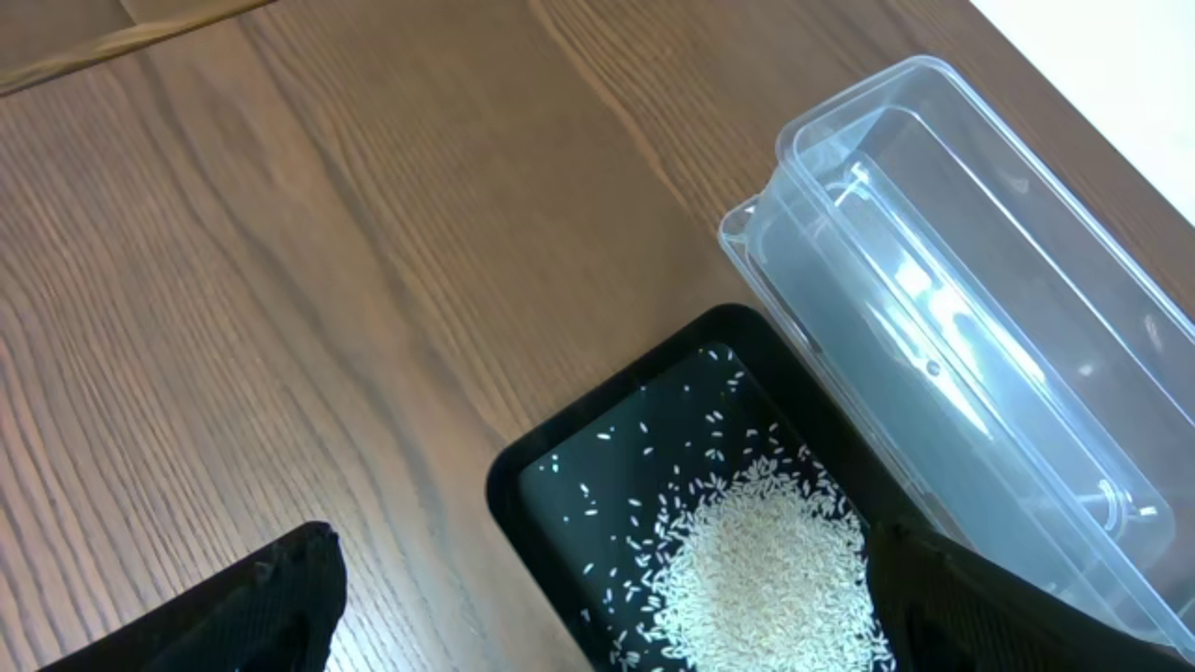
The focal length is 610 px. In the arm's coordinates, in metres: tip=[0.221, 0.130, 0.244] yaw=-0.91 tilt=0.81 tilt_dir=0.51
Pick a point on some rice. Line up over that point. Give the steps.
Rice: pixel (768, 579)
Where the gripper would land: (528, 554)
Gap right in the picture ≈ 0.135 m
Gap up in the picture ≈ -0.012 m
Picture right, in the arm's axes = (cos(yaw), sin(yaw)) = (cos(-0.91), sin(-0.91)) = (0.614, -0.790)
Picture up, in the arm's axes = (-sin(yaw), cos(yaw)) = (0.790, 0.614)
Move = gap right · picture right + gap up · picture up = 0.135 · (0.614, -0.790) + (-0.012) · (0.790, 0.614) = (0.073, -0.114) m
Goal = tip + move = (0.221, 0.130) + (0.073, -0.114) = (0.294, 0.016) m
Length of the move = √(0.073² + (-0.114)²) = 0.135 m
Already lined up (within 0.02 m)? 0.135 ≥ 0.02, so no
